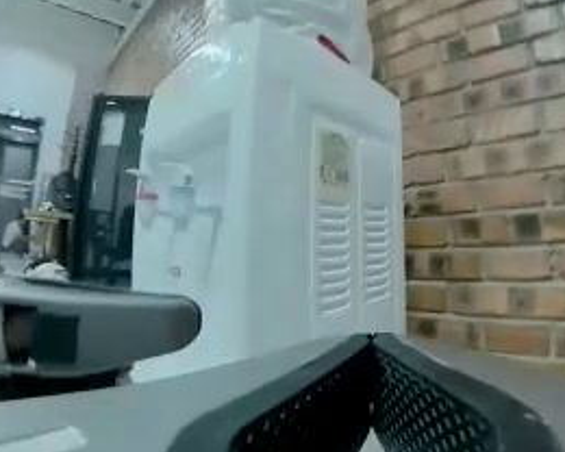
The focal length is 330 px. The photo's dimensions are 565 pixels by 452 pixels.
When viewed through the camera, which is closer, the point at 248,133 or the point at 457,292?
the point at 248,133

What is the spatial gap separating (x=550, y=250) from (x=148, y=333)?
53.0 centimetres

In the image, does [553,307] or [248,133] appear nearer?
[248,133]

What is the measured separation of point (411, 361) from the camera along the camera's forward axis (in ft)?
0.292

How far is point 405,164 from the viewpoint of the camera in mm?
610

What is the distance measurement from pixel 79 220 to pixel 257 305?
930 millimetres

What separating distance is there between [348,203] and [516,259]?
31.7cm

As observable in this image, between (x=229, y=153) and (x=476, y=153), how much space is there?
1.428ft

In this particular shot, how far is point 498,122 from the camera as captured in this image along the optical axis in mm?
458

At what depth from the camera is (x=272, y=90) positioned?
0.299 meters

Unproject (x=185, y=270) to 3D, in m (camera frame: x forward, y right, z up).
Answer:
(0.427, -0.122, -0.057)

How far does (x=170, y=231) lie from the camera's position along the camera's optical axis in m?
0.470

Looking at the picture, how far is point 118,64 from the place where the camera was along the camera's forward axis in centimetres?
312.0

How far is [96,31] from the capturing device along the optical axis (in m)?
3.238

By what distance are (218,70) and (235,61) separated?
3.1 centimetres

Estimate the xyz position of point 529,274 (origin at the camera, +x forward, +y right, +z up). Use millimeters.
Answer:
(429, 383, -92)

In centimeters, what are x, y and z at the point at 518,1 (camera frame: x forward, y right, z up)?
(40.5, 41.2, 40.9)

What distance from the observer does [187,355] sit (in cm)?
41.6

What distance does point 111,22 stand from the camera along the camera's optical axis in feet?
10.429

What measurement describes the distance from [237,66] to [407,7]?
1.789 ft

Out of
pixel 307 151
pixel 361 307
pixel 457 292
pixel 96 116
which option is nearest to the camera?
pixel 307 151

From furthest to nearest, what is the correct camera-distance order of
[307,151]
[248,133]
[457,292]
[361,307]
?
[457,292] > [361,307] > [307,151] > [248,133]

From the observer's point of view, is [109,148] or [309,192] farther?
[109,148]
